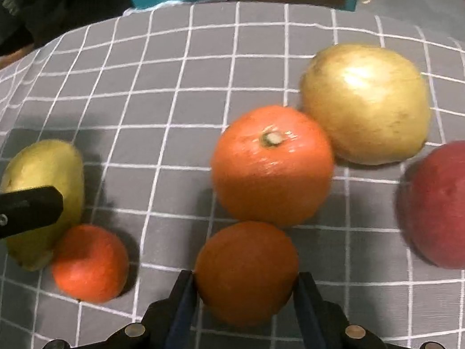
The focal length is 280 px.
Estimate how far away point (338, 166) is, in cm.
16.5
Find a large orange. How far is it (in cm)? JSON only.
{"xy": [272, 160], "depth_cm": 11.4}
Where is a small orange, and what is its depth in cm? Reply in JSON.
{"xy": [247, 265], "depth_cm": 10.0}
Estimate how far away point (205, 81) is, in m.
0.189
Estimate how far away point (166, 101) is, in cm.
18.8
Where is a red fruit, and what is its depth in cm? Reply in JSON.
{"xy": [461, 198], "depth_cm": 9.6}
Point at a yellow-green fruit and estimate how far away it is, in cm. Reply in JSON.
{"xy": [364, 93], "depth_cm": 11.0}
